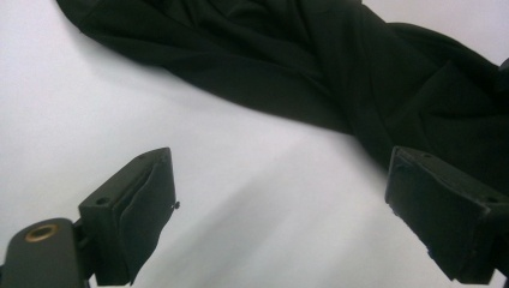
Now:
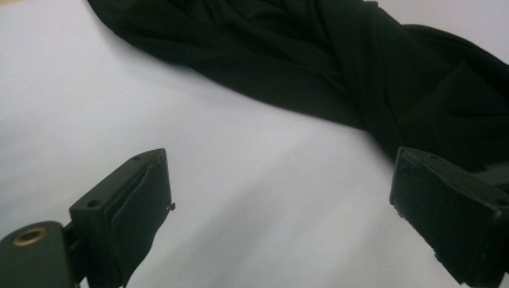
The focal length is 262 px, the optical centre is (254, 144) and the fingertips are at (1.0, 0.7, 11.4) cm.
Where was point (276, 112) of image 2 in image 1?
[256, 116]
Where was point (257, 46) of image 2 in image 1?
[236, 45]
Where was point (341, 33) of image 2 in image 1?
[324, 31]
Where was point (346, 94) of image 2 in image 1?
[330, 96]
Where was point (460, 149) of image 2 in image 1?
[450, 151]
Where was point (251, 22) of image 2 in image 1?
[230, 20]
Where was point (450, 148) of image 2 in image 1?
[440, 150]
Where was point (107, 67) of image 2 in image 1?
[73, 69]
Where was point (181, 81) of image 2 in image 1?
[155, 83]
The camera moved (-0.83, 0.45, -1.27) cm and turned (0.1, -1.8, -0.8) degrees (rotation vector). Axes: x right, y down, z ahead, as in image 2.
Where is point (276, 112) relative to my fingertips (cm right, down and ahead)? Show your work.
Same point in image 1: (256, 116)
Lens distortion: small
With the camera's turn undone = (256, 116) rotated by (-0.1, 1.8, 0.8) degrees = (265, 117)
Parallax in x = 265 − 276 = -11 px
Pixels from centre = 265 − 254 = 11 px
Depth = (focal length × move right − pixels from centre × move ahead) / parallax = (262 × (-0.83) − 11 × (-1.27)) / (-11) = (-217.46 − (-13.97)) / (-11) = -203.49 / (-11) = 18.5 cm
Right of the camera = (x − centre x) × depth / focal length = (276 − 254) × 18.5 / 262 = 1.6 cm
Down from the camera = (y − centre y) × depth / focal length = (112 − 144) × 18.5 / 262 = -2.3 cm
From the fingertips = (right, down, depth) − fingertips = (1.6, -2.3, 18.5) − (1.0, 0.7, 11.4) = (0.6, -3.0, 7.1) cm
Would the fingertips close on that exact spot? no
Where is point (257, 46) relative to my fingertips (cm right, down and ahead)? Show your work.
Same point in image 1: (236, 45)
Lens distortion: small
With the camera's turn undone = (236, 45) rotated by (-0.1, 1.8, 0.8) degrees = (246, 45)
Parallax in x = 246 − 257 = -11 px
Pixels from centre = 246 − 254 = -8 px
Depth = (focal length × move right − pixels from centre × move ahead) / parallax = (262 × (-0.83) − (-8) × (-1.27)) / (-11) = (-217.46 − 10.16) / (-11) = -227.62 / (-11) = 20.7 cm
Right of the camera = (x − centre x) × depth / focal length = (257 − 254) × 20.7 / 262 = 0.2 cm
Down from the camera = (y − centre y) × depth / focal length = (46 − 144) × 20.7 / 262 = -7.7 cm
From the fingertips = (right, down, depth) − fingertips = (0.2, -7.7, 20.7) − (1.0, 0.7, 11.4) = (-0.8, -8.4, 9.3) cm
Would the fingertips close on that exact spot? no
